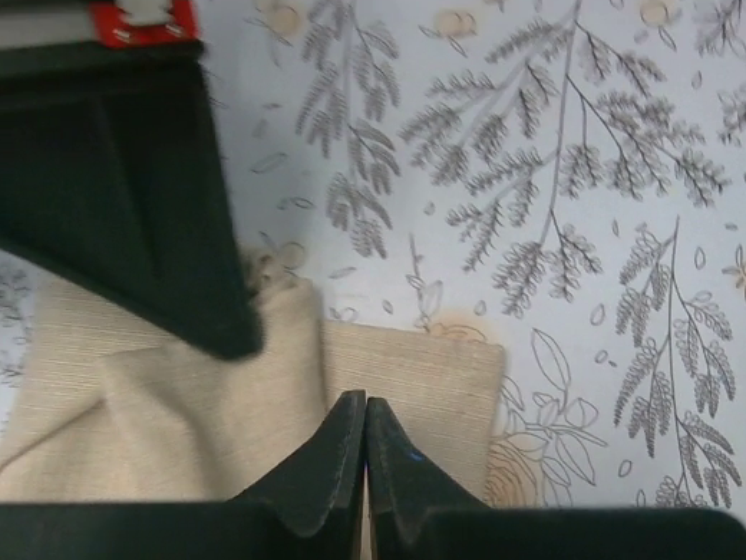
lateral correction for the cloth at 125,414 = Left 6.5 cm
